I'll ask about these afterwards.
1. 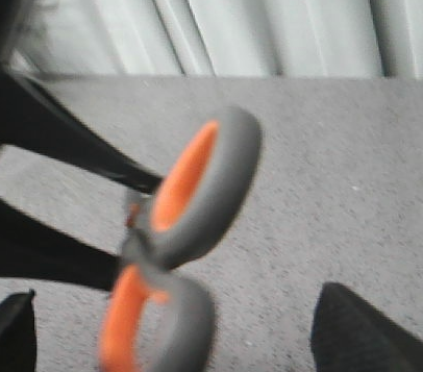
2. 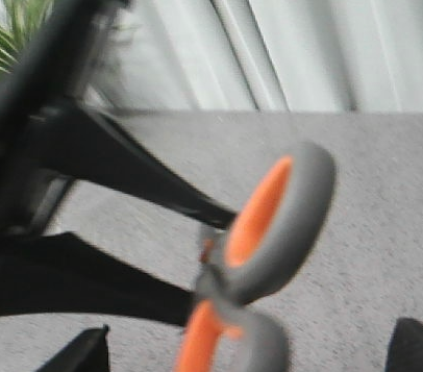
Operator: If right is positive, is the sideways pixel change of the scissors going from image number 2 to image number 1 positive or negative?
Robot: Negative.
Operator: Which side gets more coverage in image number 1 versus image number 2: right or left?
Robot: Right.
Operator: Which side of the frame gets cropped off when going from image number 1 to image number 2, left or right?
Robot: Right.
